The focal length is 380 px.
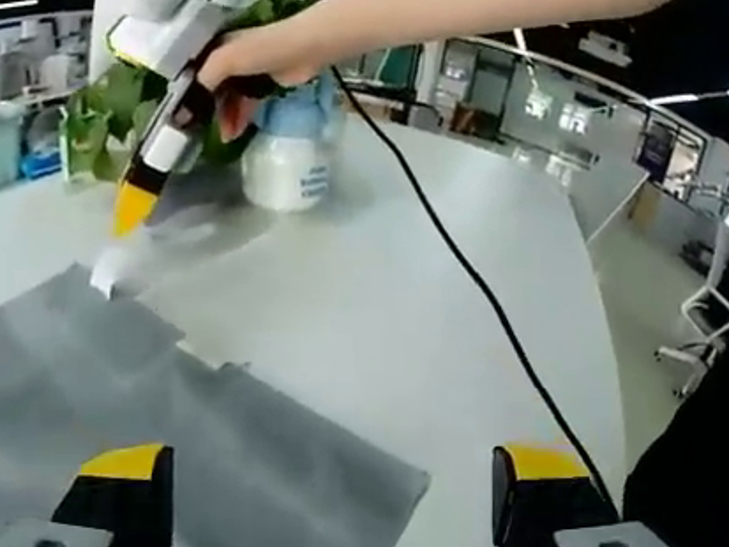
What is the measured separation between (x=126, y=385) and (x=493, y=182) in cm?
84.8

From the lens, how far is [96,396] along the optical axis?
0.175 metres

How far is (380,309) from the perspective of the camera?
0.314m

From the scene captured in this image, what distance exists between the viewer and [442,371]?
10.29 inches

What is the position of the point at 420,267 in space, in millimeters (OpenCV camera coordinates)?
(59, -7, 392)

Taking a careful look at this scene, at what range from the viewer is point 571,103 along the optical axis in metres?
4.801

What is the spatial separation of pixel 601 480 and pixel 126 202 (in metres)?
0.388

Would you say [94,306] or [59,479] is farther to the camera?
[94,306]

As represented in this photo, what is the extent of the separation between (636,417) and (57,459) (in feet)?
6.381

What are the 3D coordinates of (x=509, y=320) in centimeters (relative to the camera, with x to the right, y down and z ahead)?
(13.9, 4.4, 33.7)

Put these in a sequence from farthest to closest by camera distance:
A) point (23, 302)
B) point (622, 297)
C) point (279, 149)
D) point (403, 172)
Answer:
point (622, 297) > point (403, 172) > point (279, 149) > point (23, 302)

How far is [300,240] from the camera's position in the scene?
0.392 metres

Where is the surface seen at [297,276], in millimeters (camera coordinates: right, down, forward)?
(-60, 2, 334)

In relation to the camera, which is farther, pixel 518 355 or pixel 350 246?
pixel 350 246

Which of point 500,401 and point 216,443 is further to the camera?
point 500,401

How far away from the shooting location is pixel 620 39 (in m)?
3.685

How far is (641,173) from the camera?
64.8cm

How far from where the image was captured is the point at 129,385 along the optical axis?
0.190 m

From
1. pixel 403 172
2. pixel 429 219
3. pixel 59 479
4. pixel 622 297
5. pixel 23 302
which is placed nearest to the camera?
pixel 59 479

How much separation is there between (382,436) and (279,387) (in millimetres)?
70

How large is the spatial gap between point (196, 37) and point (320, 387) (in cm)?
24.4

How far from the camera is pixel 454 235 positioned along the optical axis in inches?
19.28

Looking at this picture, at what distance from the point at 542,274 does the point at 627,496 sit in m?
0.310
